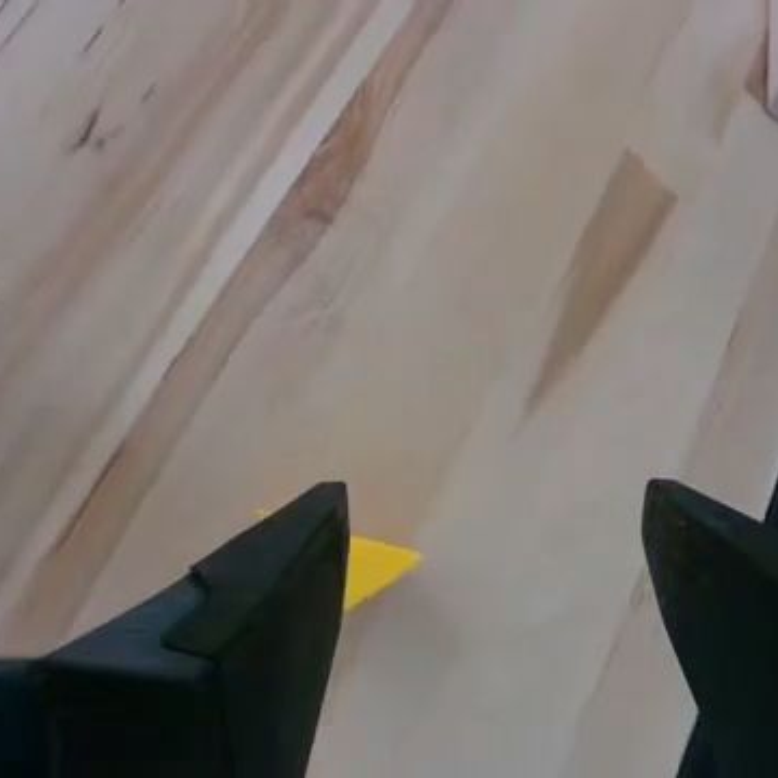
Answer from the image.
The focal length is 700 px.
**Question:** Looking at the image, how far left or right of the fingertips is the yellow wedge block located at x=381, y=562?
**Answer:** 2.6 cm left

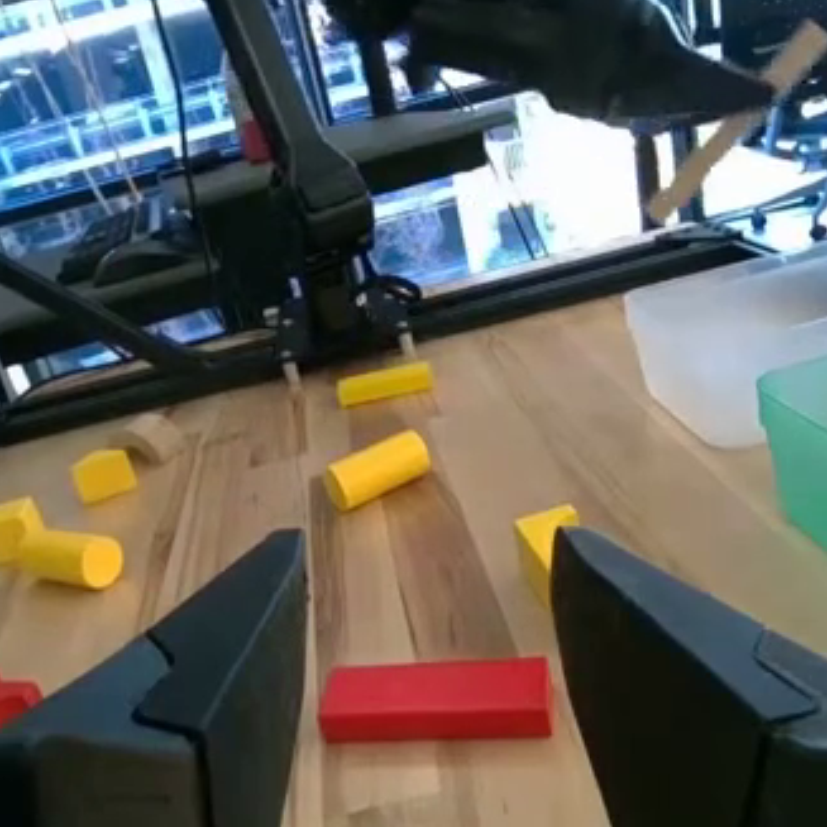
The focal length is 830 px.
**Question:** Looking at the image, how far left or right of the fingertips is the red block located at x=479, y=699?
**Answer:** 3.3 cm right

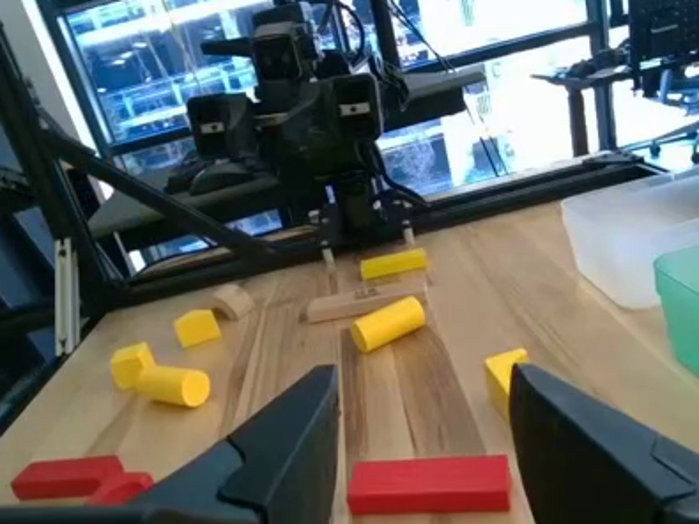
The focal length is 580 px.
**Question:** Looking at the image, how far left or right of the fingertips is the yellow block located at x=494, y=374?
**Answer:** 6.4 cm right

